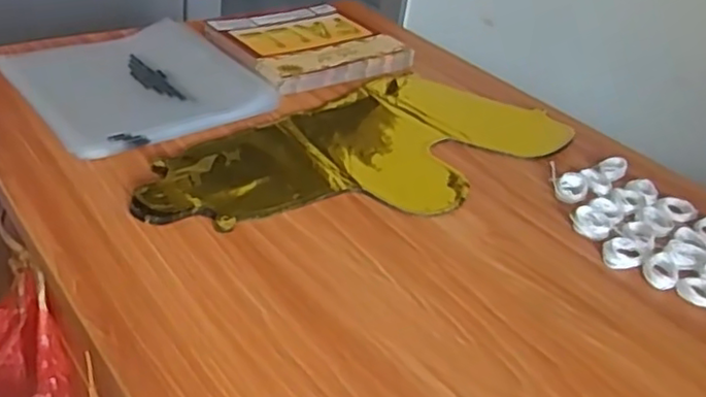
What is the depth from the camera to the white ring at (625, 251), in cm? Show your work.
Opposite edges: (601, 252), (648, 252)
Actual size across the view ≈ 3.8 cm
Size in the image = 648 − 601 = 47 px
Focal length ≈ 670 px
Depth = focal length × actual size / size in the image = 670 × 3.8 / 47 = 54.2 cm
